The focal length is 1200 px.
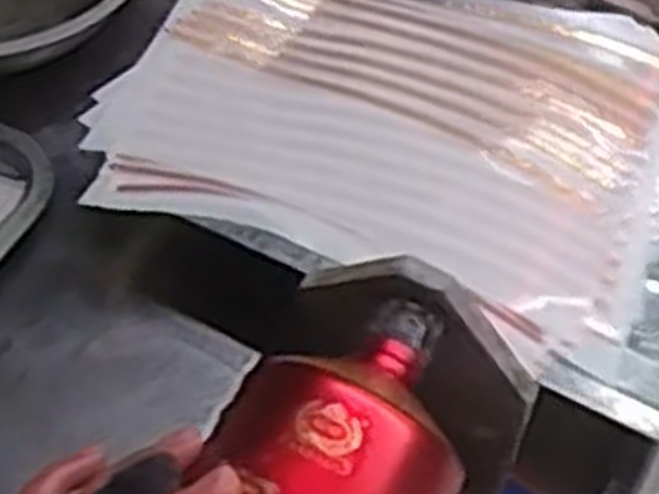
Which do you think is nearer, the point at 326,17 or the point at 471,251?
the point at 471,251

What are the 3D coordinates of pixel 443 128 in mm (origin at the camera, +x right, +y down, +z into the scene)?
(56, -57, 579)

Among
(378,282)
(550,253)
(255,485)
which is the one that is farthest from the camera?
(550,253)

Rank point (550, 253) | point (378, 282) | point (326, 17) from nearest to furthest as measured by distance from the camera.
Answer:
point (378, 282) → point (550, 253) → point (326, 17)

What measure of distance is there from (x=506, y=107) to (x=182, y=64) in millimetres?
163

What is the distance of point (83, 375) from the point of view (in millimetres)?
561

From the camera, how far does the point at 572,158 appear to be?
57.1 centimetres

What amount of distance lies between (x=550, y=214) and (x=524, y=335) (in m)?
0.082

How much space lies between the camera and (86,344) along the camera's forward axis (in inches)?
22.27

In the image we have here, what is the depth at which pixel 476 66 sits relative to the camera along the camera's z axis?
0.596 metres

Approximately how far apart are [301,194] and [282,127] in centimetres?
4.1

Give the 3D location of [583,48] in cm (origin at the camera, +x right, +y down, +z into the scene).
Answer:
(12.6, -9.9, 59.2)

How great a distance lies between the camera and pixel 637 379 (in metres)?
0.492

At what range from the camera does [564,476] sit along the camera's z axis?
1.684ft

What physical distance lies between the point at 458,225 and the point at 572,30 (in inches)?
4.92

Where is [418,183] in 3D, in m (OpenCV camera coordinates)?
(0.042, -0.030, 0.562)

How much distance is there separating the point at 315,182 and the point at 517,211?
0.095 meters

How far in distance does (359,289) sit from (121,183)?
157mm

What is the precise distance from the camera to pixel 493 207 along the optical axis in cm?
55.5

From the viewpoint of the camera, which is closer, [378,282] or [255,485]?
[255,485]

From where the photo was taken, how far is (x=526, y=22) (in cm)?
60.3

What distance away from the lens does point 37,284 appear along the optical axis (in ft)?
1.880
